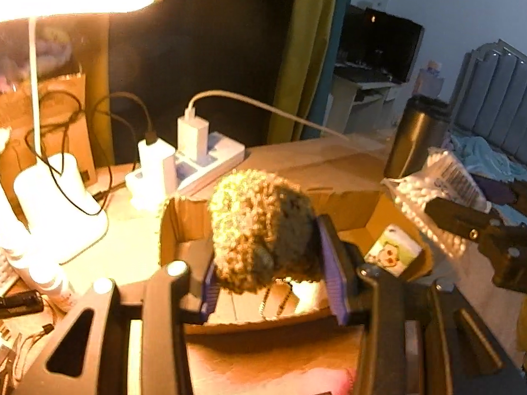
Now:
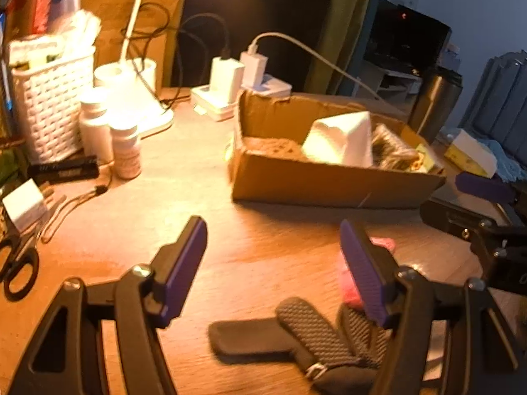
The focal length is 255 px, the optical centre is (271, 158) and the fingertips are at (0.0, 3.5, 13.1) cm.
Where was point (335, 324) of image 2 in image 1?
out of view
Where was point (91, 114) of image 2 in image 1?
[13, 257]
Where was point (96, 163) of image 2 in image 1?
[36, 297]
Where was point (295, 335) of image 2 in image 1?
out of view
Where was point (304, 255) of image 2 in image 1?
[260, 390]
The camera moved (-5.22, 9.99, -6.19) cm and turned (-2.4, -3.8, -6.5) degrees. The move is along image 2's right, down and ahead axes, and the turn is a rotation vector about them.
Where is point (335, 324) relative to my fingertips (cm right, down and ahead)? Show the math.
In image 1: out of view, so can't triangulate
Depth ~ 16.5 cm
Right of the camera ~ 5.1 cm
Down from the camera ~ 13.1 cm
Offset = (right, down, depth) - fingertips = (5.1, 13.1, 16.5) - (0.0, 3.5, 13.1) = (5.1, 9.6, 3.4) cm
Between the fingers? no
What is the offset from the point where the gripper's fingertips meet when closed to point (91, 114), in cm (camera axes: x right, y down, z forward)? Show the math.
In image 1: (13, 257)
Lens distortion: too large to triangulate
Depth ~ 20.2 cm
Right of the camera ~ -17.7 cm
Down from the camera ~ -4.3 cm
Offset = (right, down, depth) - fingertips = (-17.7, -4.3, 20.2) - (0.0, 3.5, 13.1) = (-17.7, -7.8, 7.1) cm
Between the fingers? no
